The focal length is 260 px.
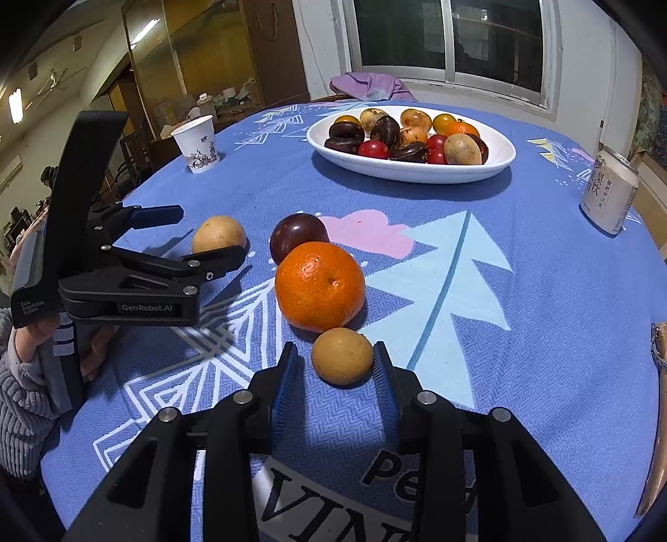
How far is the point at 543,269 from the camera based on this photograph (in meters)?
0.149

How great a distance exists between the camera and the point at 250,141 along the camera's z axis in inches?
16.25

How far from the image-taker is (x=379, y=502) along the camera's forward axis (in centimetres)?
8.1

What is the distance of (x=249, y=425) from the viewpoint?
6.6cm

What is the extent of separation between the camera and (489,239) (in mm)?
175

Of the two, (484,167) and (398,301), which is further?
(484,167)

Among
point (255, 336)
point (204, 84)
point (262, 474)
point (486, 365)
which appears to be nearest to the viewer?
point (262, 474)

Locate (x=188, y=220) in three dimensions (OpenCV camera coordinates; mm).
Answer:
(-167, -72, 251)

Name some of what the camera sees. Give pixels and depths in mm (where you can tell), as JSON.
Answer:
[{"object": "dark purple plum", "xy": [299, 241]}, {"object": "bright orange mandarin", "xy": [319, 286], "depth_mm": 118}, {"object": "small round tan fruit", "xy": [342, 361], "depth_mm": 110}]

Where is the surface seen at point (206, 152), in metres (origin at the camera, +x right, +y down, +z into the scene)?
(-0.205, -0.210, 0.332)

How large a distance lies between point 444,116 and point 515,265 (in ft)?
0.832

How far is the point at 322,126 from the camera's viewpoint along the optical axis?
1.003 ft

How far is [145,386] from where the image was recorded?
0.127 metres

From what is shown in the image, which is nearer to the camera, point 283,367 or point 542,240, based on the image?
point 283,367

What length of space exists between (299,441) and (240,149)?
0.450 meters

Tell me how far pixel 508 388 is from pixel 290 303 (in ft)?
0.399

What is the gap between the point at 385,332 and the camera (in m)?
0.140
